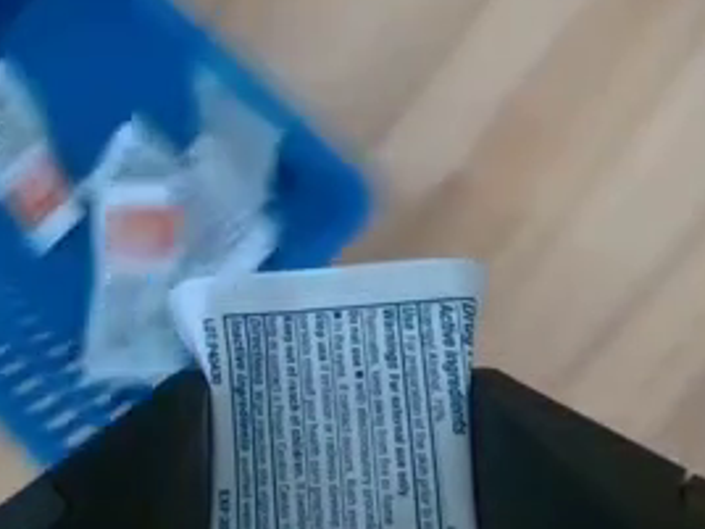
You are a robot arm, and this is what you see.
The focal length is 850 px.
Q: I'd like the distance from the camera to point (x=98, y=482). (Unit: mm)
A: I'd say 70 millimeters.
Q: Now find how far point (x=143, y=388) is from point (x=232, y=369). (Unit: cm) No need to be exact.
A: I get 17 centimeters.
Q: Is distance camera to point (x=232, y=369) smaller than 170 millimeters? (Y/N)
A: Y
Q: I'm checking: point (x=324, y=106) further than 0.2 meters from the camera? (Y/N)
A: Y
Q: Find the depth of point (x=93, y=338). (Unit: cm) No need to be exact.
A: That's 26 centimeters.
